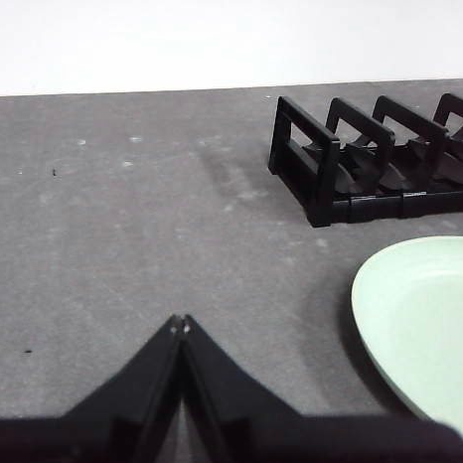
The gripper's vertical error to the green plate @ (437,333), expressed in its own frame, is 3 inches down.
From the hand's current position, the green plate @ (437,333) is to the right.
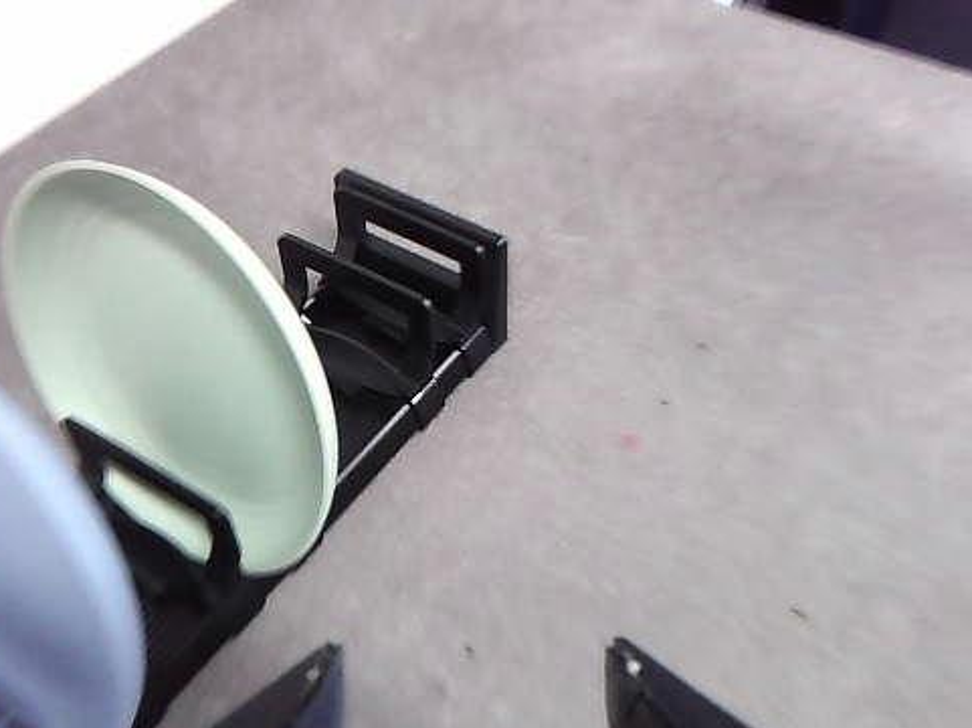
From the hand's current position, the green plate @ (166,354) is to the left.
